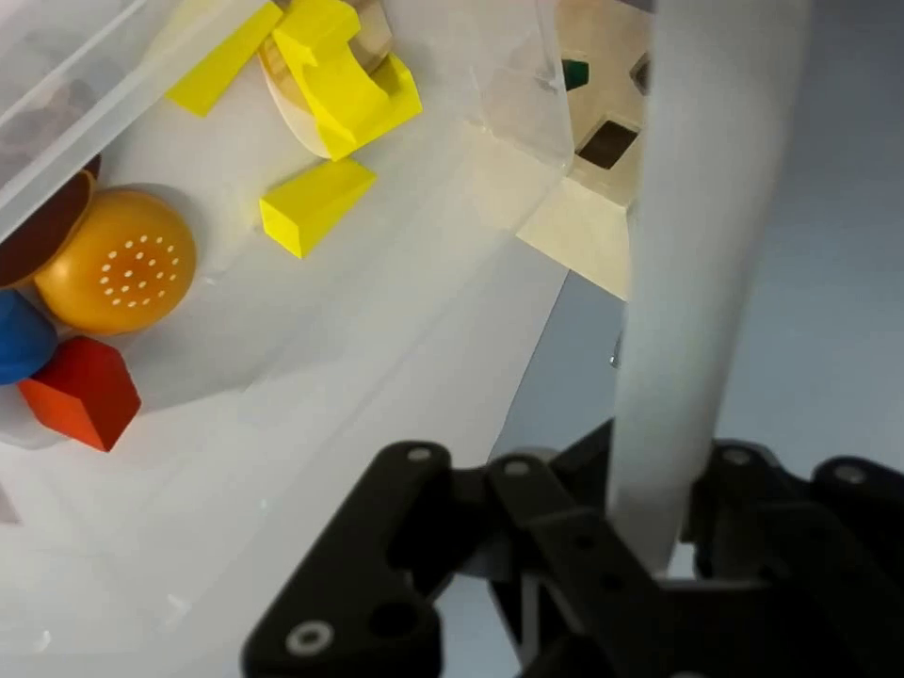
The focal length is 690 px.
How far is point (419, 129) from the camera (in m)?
0.432
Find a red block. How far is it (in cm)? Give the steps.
Position in the image: (82, 396)
Edge pixels: (53, 358), (122, 433)
Apparent size = √((122 - 53)² + (433 - 358)²) = 102 px
Physical size ≈ 4.6 cm
Depth = focal length · physical size / apparent size = 690 · 4.6 / 102 = 31.1 cm
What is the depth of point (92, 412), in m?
0.317
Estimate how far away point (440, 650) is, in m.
0.089
